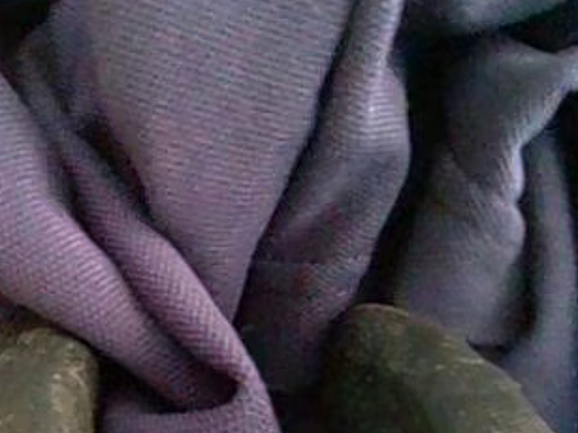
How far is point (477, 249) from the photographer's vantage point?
0.096m

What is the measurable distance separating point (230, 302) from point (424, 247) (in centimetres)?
2.6

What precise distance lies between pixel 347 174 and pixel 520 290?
0.031 meters

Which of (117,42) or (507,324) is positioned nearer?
(117,42)

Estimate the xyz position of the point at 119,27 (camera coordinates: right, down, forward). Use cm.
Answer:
(-1.7, -1.9, 7.8)

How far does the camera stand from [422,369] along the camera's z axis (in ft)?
0.259

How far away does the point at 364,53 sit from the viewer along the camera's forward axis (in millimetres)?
82

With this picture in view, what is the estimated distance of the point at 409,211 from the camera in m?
0.098

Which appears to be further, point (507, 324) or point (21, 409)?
point (507, 324)

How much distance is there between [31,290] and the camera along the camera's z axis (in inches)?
2.99

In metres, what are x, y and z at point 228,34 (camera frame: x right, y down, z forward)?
(-0.006, -0.018, 0.079)

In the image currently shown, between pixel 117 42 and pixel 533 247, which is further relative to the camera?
pixel 533 247

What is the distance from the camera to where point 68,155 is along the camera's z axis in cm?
8.4

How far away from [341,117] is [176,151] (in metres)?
0.018

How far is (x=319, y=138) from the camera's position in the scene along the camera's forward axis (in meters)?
0.084

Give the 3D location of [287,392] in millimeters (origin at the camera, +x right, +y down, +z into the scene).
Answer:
(0, 22, 95)

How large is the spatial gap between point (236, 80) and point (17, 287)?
3.1 cm

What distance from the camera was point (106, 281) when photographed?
78 mm

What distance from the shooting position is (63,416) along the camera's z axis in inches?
2.71

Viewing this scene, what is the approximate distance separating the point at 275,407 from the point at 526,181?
0.137 ft
